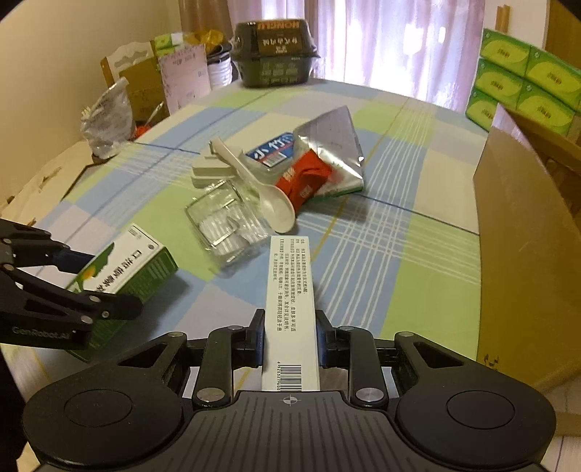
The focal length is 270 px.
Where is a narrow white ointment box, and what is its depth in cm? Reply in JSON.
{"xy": [291, 354], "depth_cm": 11.0}
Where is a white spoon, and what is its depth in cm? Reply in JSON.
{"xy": [277, 208], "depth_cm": 27.0}
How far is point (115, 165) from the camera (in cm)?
38.0
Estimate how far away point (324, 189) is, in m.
0.270
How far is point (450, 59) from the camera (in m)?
0.927
